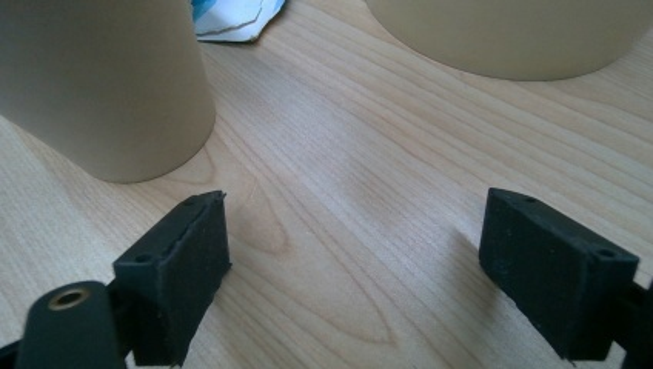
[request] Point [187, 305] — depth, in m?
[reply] It's 0.065 meters away.
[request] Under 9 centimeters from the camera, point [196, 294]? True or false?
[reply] True.
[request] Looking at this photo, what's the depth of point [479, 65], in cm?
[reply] I'd estimate 13.7 centimeters.
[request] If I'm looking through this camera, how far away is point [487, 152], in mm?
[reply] The depth is 121 millimeters.
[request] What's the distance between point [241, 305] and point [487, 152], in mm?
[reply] Straight line: 98 millimeters.
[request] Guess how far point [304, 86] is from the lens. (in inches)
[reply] 5.4 inches or so.
